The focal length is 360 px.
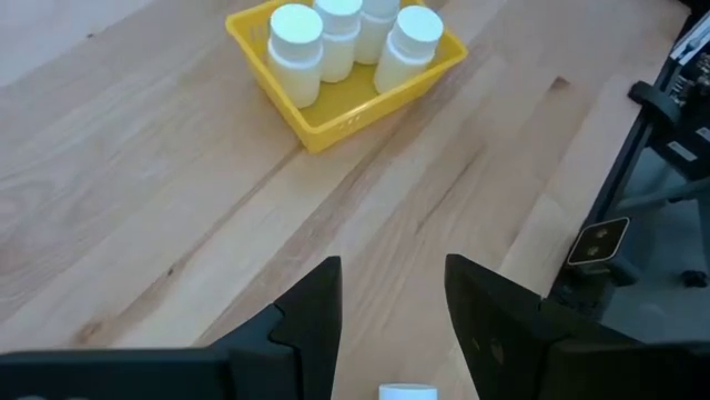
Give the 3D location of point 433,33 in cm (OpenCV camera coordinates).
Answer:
(5.5, -12.3, 26.0)

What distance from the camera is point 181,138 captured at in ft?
0.903

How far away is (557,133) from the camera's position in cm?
34.7

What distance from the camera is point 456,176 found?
0.308 metres

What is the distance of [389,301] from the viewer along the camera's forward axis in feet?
0.855

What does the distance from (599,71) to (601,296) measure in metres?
0.270

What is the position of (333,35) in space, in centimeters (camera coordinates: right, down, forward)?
(-1.8, -12.5, 26.6)

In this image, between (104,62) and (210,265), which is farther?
(104,62)

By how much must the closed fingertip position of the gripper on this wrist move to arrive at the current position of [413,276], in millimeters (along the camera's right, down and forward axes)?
(31, 35, 161)

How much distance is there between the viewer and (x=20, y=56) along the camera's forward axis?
274 mm

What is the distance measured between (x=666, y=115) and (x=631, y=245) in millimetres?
218

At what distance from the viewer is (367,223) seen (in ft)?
0.913

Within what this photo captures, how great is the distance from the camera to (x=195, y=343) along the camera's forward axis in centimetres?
22.9

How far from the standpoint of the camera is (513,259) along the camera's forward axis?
11.44 inches

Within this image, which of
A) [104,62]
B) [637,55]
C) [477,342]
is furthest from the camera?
[637,55]

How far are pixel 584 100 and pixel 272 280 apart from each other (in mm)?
356

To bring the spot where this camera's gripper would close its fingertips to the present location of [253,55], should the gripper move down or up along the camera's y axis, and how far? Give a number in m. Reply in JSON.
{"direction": "up", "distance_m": 0.121}

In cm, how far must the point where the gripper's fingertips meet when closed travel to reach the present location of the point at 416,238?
17.6

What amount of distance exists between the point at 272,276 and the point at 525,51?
13.49 inches

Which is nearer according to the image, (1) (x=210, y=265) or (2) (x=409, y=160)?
(1) (x=210, y=265)

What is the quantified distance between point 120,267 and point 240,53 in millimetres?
196

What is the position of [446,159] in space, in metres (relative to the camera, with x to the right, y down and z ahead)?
(0.077, -0.038, 0.313)

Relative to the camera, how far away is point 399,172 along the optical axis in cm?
29.9

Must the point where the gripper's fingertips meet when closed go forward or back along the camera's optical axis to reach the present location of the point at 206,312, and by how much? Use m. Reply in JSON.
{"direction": "forward", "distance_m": 0.127}

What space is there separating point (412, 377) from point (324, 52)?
0.246 meters

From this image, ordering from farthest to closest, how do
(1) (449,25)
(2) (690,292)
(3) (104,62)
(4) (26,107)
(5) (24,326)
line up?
1. (2) (690,292)
2. (1) (449,25)
3. (3) (104,62)
4. (4) (26,107)
5. (5) (24,326)

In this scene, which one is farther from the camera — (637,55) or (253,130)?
(637,55)
